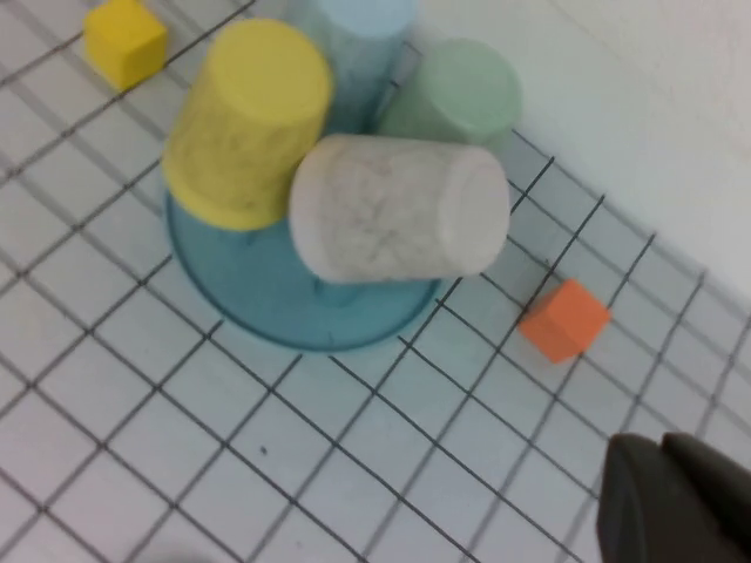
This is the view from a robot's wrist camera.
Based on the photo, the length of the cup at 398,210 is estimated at 4.2 inches.
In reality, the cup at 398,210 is 2.7 inches wide.
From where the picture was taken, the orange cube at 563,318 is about 18.3 inches away.
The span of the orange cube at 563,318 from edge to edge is 2.1 inches.
